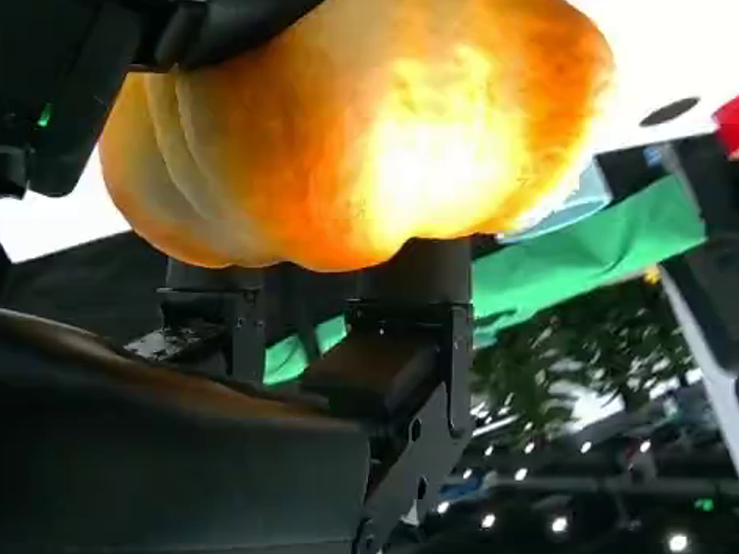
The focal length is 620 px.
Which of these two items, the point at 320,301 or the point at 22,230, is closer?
the point at 22,230

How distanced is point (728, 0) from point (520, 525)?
16.175ft

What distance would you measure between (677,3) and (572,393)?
14.142 ft

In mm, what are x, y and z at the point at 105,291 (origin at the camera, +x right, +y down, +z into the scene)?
(-300, 17, 701)

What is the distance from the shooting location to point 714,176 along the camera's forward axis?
1295 mm

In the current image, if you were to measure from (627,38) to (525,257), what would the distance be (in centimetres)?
56.7

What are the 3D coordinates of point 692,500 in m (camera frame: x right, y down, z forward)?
(2.210, 1.530, 4.135)

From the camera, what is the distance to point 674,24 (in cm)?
39.3

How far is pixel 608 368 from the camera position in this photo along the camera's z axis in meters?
4.29

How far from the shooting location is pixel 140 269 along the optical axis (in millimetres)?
717

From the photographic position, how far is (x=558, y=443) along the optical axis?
458.4 centimetres

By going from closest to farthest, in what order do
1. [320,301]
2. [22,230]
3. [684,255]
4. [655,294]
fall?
1. [22,230]
2. [320,301]
3. [684,255]
4. [655,294]

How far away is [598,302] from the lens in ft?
13.89

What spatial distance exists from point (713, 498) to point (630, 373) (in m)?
0.96

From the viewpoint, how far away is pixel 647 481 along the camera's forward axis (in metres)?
4.31

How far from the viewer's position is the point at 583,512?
4.53 meters

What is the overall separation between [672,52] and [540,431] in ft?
14.34

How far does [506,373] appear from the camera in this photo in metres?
4.42

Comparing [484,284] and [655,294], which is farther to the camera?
[655,294]

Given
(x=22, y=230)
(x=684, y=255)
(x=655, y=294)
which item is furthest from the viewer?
(x=655, y=294)

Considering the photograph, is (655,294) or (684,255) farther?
(655,294)

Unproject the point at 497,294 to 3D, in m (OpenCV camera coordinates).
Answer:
(0.192, 0.027, 0.925)

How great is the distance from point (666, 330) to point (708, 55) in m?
4.17
